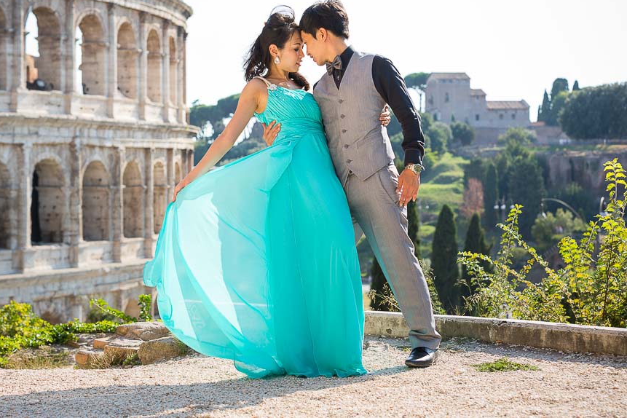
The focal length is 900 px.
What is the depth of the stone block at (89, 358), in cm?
747.1
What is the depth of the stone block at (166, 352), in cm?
657.4
